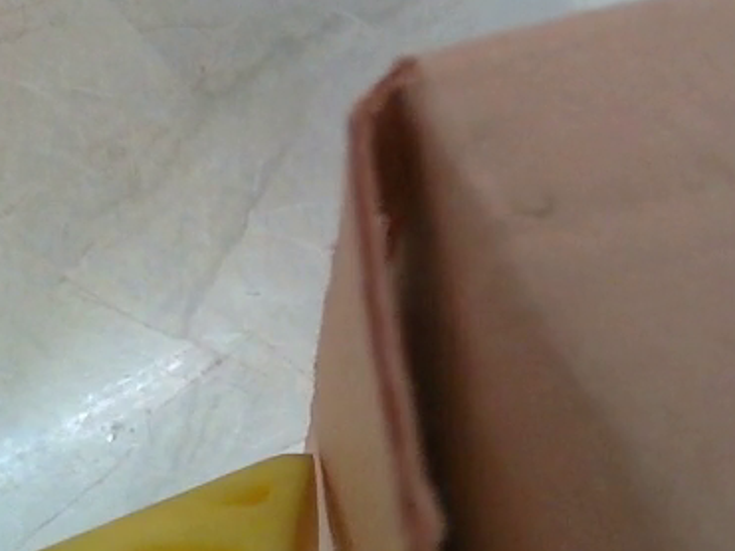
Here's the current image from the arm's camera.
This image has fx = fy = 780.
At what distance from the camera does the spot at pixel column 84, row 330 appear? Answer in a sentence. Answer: It's about 0.211 meters away.
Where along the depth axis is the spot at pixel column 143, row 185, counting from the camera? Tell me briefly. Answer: About 0.209 meters.
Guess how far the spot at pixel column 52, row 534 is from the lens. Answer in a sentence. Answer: I'd say 0.223 meters.
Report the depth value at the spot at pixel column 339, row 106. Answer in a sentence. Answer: The depth is 0.244 meters.
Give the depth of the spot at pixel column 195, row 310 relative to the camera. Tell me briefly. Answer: Roughly 0.232 meters.
